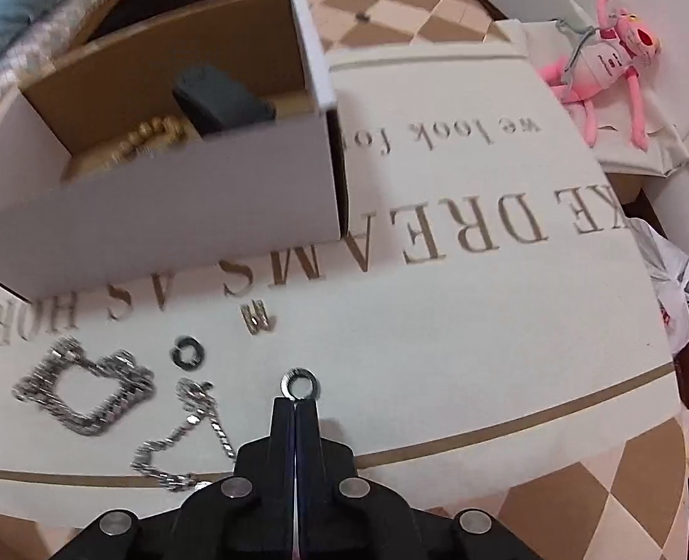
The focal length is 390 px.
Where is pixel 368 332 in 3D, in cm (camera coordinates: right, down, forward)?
(1.0, 2.0, 15.0)

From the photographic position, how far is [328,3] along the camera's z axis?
284 mm

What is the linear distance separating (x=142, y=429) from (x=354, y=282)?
108mm

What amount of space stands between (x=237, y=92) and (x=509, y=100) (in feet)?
0.549

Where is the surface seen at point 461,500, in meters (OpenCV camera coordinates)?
(0.045, 0.078, 0.120)

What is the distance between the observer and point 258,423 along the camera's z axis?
0.135 meters

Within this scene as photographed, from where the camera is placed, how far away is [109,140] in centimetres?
21.3

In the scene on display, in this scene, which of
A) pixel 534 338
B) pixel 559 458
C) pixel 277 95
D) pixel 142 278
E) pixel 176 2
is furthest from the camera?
pixel 176 2

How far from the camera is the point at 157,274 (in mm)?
166

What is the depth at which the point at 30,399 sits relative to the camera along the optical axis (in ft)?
0.453

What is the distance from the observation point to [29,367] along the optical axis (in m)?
0.147

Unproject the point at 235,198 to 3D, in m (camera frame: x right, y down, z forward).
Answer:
(-0.038, -0.030, 0.132)

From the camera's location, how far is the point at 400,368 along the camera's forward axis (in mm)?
143

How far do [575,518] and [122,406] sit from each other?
0.193 metres

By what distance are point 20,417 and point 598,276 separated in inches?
11.49

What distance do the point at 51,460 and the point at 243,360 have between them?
10.7cm

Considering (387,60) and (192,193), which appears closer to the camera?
(192,193)

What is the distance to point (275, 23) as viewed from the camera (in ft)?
0.579

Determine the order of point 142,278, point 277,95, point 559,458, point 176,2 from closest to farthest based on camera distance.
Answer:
point 559,458, point 142,278, point 277,95, point 176,2

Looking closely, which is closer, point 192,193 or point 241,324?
point 192,193

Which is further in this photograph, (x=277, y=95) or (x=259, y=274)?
(x=277, y=95)

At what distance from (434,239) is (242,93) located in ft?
0.336

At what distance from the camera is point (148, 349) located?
15.0 cm
